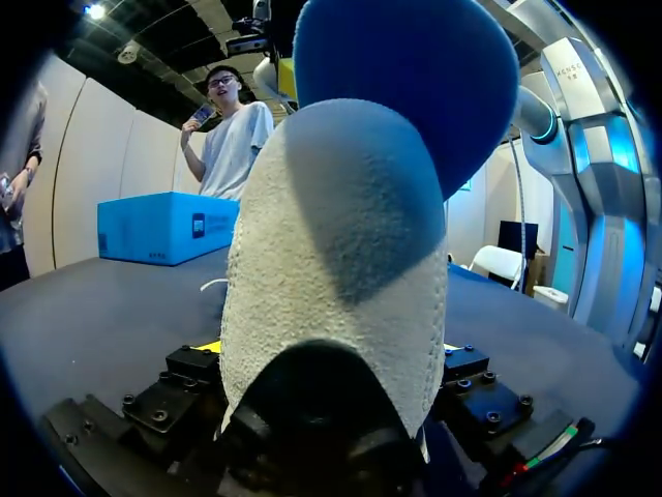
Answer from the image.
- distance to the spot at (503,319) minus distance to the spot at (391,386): 151 mm
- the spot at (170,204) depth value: 318 mm
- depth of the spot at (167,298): 206 mm
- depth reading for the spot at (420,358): 46 mm
